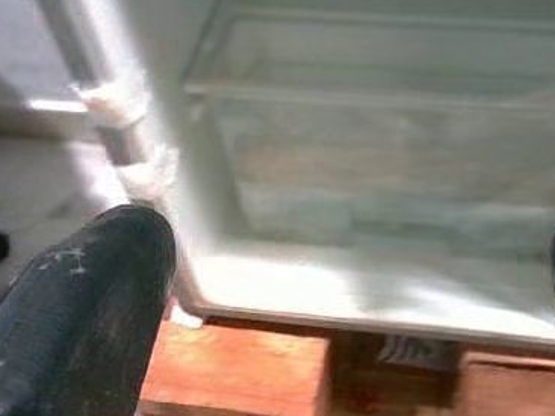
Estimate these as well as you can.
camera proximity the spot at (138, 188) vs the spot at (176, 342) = The spot at (138, 188)
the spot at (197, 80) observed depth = 513 mm
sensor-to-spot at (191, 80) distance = 510 mm
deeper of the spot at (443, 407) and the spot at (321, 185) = The spot at (443, 407)
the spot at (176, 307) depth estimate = 688 mm
